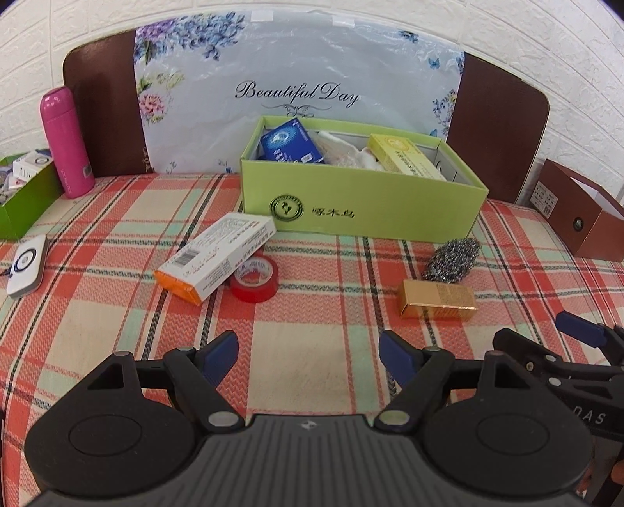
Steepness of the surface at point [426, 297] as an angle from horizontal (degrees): 4
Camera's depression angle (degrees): 44
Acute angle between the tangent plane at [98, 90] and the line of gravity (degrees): 5
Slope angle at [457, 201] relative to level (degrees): 89
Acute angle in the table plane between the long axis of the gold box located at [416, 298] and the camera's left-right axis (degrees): 3
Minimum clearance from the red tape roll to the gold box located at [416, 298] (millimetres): 111
